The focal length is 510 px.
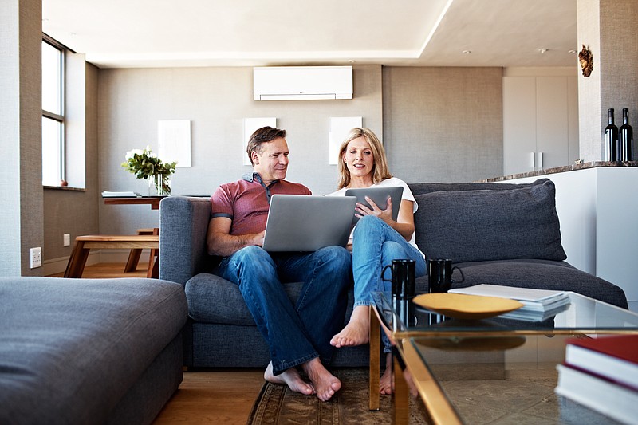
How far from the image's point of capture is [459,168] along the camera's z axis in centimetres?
633

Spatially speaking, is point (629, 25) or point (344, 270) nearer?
point (344, 270)

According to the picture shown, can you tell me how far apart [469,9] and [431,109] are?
1854mm

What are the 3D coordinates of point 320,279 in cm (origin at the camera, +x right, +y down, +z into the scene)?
(0, 25, 193)

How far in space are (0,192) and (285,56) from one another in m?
3.49

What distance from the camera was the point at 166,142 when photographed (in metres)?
6.18

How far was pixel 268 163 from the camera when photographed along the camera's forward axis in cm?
238

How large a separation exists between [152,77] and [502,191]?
4.96 m

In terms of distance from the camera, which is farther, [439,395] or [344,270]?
[344,270]

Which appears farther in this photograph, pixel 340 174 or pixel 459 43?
pixel 459 43

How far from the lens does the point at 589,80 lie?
3686 mm

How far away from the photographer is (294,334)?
177cm

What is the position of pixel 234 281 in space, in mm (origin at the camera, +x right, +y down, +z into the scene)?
(-337, 275, 2029)

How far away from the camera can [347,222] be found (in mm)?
2023

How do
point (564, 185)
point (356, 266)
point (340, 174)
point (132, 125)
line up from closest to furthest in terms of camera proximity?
point (356, 266) < point (340, 174) < point (564, 185) < point (132, 125)

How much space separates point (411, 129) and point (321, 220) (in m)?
4.61

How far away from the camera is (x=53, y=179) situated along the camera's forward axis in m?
5.65

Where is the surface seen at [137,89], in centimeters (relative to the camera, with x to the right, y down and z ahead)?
(-220, -149, 620)

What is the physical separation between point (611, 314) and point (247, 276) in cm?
116

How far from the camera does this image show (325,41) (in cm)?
552

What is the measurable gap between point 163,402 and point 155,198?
2.49m

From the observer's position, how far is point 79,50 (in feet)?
18.8

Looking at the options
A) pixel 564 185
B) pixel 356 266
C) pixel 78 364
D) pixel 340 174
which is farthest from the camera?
pixel 564 185
